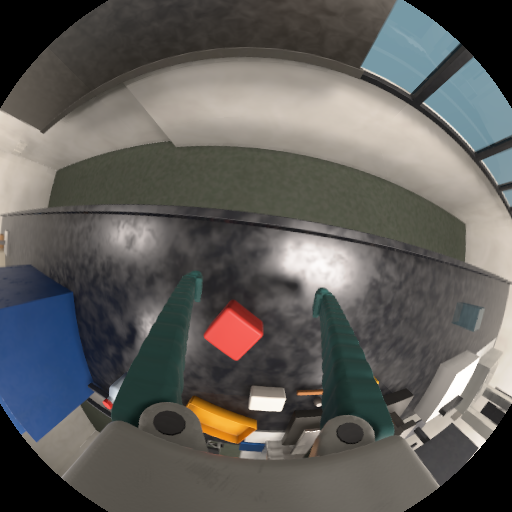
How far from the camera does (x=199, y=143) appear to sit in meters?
1.239

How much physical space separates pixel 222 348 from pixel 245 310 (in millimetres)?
95

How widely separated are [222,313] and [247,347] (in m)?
0.085

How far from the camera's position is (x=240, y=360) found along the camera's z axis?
390 millimetres

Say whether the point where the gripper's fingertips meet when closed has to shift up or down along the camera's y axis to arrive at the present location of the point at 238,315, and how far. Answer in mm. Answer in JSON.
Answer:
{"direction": "down", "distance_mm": 48}

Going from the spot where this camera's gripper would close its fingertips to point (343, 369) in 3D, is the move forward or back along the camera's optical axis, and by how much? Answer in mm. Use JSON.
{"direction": "back", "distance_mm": 225}

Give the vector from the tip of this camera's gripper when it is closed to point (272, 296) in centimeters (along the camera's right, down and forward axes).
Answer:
(3.2, 2.6, 8.8)

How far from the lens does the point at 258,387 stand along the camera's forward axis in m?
0.381

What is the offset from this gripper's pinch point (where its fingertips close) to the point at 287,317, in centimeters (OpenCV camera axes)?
(6.8, 7.7, 8.8)

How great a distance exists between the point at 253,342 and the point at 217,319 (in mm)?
83

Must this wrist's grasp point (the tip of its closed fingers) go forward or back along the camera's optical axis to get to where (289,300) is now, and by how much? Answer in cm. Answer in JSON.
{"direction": "forward", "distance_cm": 8.7}

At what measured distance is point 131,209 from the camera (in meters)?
0.335

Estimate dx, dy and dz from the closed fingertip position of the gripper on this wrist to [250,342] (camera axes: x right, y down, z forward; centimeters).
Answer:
(-1.5, 10.4, 2.1)

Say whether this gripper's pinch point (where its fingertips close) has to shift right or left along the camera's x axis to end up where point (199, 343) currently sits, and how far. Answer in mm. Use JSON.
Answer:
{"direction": "left", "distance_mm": 144}

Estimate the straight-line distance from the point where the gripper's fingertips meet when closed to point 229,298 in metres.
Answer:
0.114

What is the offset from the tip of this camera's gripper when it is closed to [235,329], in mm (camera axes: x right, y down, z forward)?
(-43, 76, 20)

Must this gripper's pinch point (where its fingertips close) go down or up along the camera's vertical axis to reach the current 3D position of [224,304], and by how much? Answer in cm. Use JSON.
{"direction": "down", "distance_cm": 4.6}

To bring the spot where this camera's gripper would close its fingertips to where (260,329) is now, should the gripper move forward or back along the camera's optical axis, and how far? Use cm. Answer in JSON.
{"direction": "forward", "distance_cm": 3.1}

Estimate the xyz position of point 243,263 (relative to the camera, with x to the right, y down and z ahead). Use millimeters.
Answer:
(-27, 16, 383)

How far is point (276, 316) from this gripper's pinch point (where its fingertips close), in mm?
123
